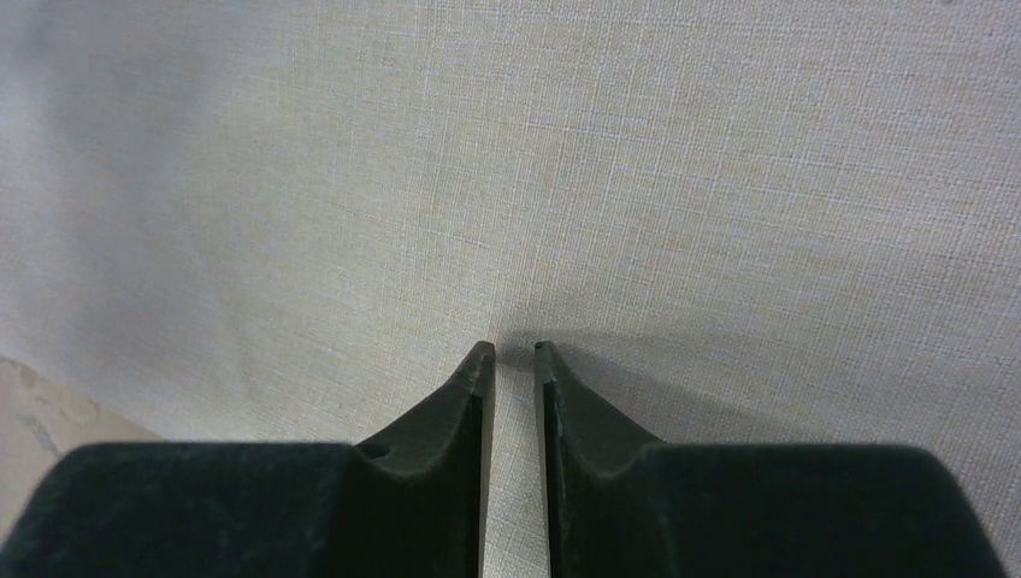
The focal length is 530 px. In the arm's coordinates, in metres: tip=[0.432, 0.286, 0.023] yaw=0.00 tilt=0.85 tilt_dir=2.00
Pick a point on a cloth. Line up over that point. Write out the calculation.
Cloth: pixel (331, 187)
Where the gripper would land: (525, 345)
Offset right in the picture: about -0.069 m
Offset up in the picture: about 0.048 m
Picture right, in the arm's axes = (cos(yaw), sin(yaw)) = (cos(0.00), sin(0.00)) = (1.000, 0.000)
Picture up, in the arm's axes = (-sin(yaw), cos(yaw)) = (0.000, 1.000)
Move = offset right * picture right + offset up * picture up = -0.069 * (1.000, 0.000) + 0.048 * (0.000, 1.000) = (-0.069, 0.048) m
New position = tip + move = (0.432, 0.286) + (-0.069, 0.048) = (0.363, 0.334) m
Distance to move = sqrt((-0.069)^2 + 0.048^2) = 0.084 m
Already lined up (within 0.02 m)? 0.084 >= 0.02, so no
